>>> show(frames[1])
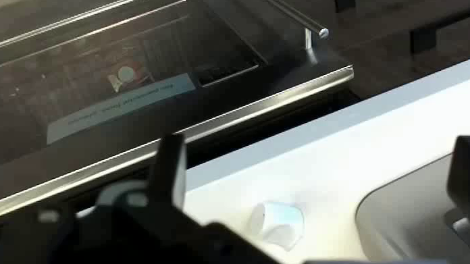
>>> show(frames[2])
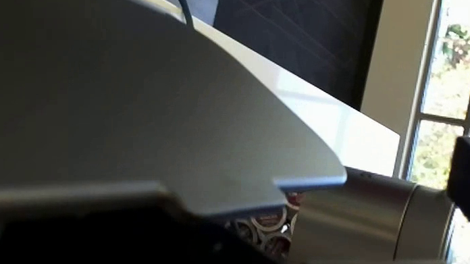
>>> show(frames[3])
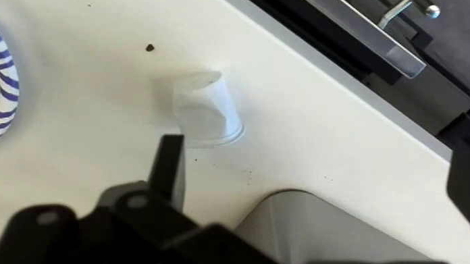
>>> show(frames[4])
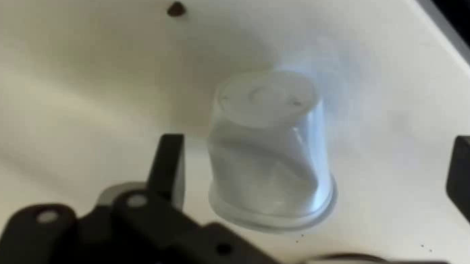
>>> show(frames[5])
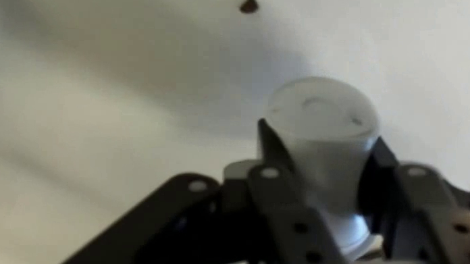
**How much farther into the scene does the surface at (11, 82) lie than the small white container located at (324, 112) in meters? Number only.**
0.029

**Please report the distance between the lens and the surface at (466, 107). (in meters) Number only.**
0.195

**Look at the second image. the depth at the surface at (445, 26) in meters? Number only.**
3.393

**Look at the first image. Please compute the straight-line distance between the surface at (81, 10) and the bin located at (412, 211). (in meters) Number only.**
0.953

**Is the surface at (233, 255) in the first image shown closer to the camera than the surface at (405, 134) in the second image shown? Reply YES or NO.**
YES

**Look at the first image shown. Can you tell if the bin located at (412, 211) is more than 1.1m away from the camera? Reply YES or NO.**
NO

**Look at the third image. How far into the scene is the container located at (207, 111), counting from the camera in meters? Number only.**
0.343

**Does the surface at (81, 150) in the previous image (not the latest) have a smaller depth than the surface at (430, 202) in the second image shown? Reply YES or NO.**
YES

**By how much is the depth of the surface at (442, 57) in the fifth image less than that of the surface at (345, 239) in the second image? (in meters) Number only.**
0.274

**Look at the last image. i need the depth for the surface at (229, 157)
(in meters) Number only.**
0.215

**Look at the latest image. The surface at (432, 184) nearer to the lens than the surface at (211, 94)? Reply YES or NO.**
YES

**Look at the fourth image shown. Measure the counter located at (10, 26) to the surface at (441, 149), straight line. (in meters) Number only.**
0.179

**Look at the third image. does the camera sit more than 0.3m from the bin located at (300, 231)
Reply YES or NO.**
YES

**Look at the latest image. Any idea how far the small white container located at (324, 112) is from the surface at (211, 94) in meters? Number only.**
0.051

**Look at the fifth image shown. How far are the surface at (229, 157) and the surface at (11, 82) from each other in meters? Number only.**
0.092

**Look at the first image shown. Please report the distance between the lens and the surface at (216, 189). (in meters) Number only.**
0.528

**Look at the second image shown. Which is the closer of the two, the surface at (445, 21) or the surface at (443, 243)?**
surface at (443, 243)

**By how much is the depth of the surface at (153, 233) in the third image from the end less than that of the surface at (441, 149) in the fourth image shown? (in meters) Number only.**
0.112

